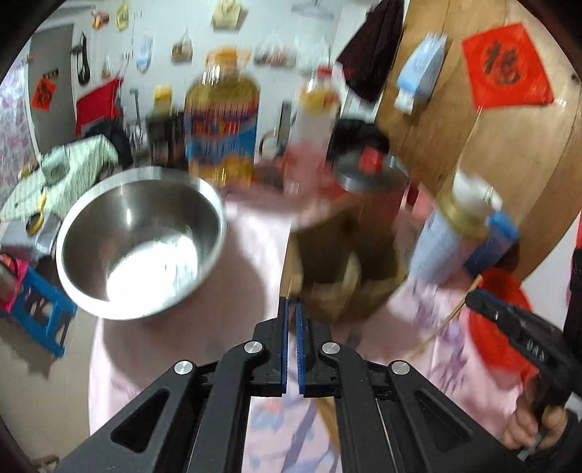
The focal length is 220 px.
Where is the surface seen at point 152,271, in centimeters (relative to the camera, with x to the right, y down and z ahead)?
(-24.0, 4.2, 33.1)

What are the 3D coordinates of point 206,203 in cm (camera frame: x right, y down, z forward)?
(-13.9, -7.2, 34.1)

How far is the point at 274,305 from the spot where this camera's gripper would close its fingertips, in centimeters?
22.2

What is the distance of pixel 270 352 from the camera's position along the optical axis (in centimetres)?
7.9

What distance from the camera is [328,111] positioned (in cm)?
38.5

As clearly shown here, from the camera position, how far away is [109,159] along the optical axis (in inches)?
48.37

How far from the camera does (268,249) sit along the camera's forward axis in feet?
1.371

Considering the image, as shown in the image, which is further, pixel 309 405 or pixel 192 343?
pixel 192 343

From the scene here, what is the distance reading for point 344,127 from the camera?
703 millimetres

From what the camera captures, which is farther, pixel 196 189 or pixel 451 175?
pixel 451 175

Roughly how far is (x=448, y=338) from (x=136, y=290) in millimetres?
579

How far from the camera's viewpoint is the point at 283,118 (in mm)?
2200

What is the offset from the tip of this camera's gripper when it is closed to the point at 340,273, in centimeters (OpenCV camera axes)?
(6.2, -0.1, 15.1)

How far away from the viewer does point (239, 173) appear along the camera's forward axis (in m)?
0.490

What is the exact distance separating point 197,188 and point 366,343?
37.9cm

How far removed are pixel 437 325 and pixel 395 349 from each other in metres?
0.122

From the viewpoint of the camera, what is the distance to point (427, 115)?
67.1cm

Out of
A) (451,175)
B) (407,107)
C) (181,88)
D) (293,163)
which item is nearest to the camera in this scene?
(293,163)

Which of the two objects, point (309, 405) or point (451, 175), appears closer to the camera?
point (309, 405)

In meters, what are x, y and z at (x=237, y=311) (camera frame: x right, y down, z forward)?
(-0.084, 0.098, 0.325)

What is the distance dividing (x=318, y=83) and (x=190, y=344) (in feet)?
1.703

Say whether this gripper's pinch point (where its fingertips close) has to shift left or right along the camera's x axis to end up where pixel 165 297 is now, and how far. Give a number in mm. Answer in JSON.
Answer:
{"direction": "left", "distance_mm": 134}

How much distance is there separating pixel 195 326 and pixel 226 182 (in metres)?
0.326

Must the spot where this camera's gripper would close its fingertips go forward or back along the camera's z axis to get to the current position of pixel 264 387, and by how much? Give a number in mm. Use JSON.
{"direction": "back", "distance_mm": 65}

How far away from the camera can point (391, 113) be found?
2.976 ft

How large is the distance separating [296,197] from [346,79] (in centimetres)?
101.1

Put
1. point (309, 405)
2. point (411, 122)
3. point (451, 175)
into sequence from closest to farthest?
point (309, 405) → point (451, 175) → point (411, 122)
